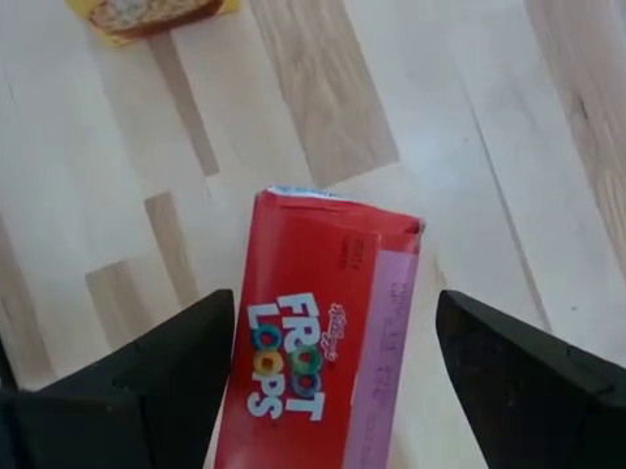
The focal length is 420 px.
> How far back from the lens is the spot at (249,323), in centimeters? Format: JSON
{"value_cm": 9.2}
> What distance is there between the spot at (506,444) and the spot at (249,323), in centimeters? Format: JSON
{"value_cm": 5.5}
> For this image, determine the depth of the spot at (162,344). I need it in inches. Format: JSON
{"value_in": 2.8}
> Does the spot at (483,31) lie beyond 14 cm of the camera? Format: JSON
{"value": true}
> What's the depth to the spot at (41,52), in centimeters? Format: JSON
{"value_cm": 21.8}
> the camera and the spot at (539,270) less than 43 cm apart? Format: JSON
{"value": true}
